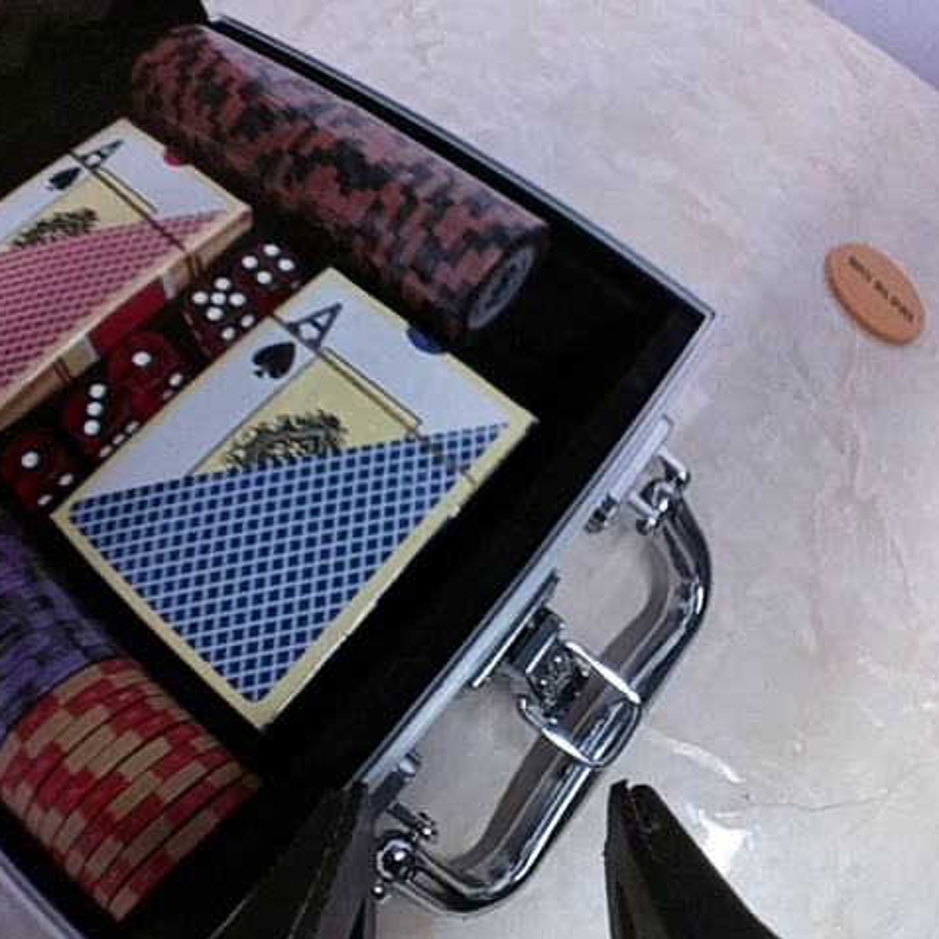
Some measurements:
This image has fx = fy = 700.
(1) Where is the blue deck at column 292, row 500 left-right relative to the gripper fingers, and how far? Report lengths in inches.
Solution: Left: 1.6 in
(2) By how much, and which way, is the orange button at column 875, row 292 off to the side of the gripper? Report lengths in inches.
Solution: Right: 6.1 in
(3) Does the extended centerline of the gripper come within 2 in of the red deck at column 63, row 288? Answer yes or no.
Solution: No
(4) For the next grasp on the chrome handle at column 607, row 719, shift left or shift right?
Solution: Right
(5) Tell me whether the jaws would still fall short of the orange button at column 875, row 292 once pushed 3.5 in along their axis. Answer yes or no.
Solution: Yes
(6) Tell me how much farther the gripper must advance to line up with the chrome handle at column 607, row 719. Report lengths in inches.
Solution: Approx. 1.7 in
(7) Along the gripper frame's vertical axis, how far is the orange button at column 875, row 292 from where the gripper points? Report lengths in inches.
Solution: Up: 1.8 in
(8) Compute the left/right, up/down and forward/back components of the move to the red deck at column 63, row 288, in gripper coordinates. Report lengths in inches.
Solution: Left: 4.2 in / up: 2.5 in / forward: 3.7 in
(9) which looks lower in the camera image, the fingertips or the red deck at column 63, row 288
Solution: The fingertips
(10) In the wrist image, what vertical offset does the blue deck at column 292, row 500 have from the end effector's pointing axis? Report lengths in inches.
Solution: Up: 0.8 in
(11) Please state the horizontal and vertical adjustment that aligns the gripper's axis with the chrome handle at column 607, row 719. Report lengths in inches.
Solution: Right: 1.0 in / down: 1.0 in
